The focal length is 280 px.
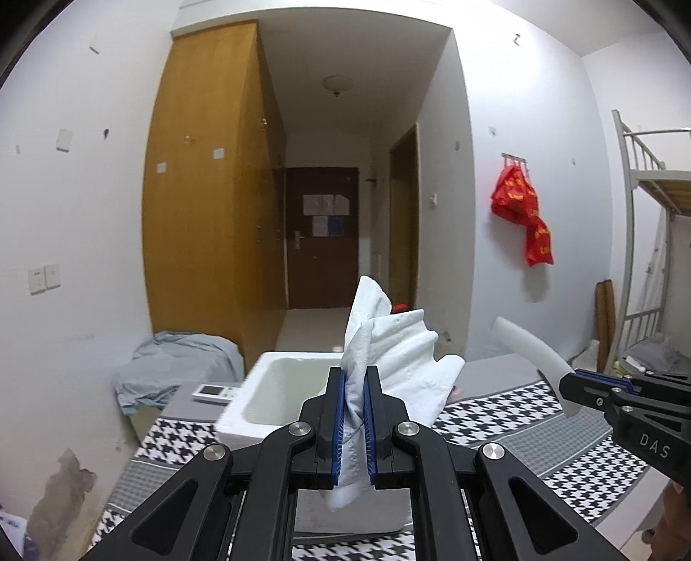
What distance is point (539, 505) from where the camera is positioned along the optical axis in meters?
0.035

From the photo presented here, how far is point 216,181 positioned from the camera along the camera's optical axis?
4.177 feet

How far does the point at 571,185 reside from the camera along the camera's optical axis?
1.410 meters

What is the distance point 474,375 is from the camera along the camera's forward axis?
57.1 centimetres

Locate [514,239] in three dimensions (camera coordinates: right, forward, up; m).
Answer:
(0.990, 1.405, 0.260)

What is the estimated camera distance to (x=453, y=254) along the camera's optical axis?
5.346ft

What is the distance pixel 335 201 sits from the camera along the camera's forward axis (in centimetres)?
385.7

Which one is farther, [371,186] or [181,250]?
[371,186]

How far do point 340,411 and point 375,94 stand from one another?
3.063 m

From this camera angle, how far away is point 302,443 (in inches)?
2.58

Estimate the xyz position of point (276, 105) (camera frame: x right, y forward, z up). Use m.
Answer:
(-0.733, 2.462, 1.875)

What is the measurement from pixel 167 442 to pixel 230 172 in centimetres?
128.9

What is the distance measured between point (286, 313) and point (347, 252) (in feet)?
4.048

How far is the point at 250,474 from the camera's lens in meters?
0.055

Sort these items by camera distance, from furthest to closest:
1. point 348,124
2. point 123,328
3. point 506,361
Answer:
point 348,124
point 123,328
point 506,361

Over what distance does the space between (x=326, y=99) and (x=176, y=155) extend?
6.508 ft

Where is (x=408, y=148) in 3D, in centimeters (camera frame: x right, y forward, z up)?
(58.1, 234.2, 124.8)

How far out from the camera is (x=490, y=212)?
1362 mm

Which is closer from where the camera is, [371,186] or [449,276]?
[449,276]

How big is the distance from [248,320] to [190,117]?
1.282 meters

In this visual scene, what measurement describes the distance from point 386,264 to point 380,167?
1.243m

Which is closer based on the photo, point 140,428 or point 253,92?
point 140,428

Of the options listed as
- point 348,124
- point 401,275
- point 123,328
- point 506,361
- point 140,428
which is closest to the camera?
point 506,361
